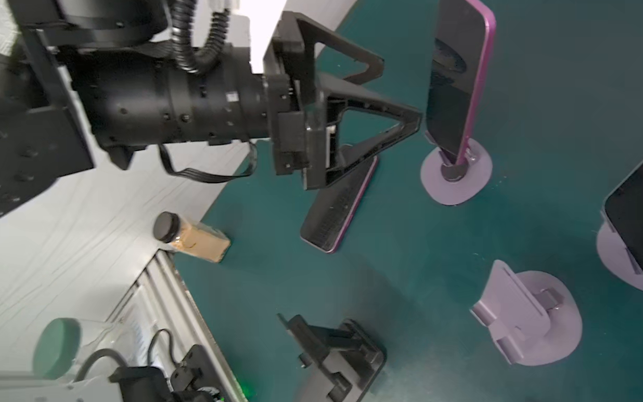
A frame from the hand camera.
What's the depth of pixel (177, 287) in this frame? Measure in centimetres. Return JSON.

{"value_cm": 63.4}

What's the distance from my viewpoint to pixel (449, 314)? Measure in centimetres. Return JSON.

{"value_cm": 36.9}

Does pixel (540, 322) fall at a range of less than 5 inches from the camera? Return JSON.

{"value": false}

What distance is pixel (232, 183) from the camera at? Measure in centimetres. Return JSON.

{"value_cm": 66.9}

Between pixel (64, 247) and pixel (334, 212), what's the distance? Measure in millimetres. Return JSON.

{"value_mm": 457}

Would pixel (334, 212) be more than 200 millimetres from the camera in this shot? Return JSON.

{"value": true}

